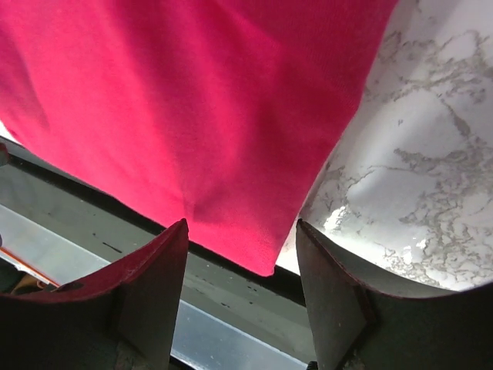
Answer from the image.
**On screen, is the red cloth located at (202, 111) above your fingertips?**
Yes.

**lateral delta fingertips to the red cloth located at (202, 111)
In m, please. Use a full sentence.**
To be in line with the red cloth located at (202, 111), the fingertips should slide 0.014 meters left.

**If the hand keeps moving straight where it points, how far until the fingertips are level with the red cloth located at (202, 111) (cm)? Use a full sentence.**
The approach depth from the fingertips to the red cloth located at (202, 111) is about 1.5 centimeters.

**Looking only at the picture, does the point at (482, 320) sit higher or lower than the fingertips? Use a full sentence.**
The point at (482, 320) is lower in the picture.

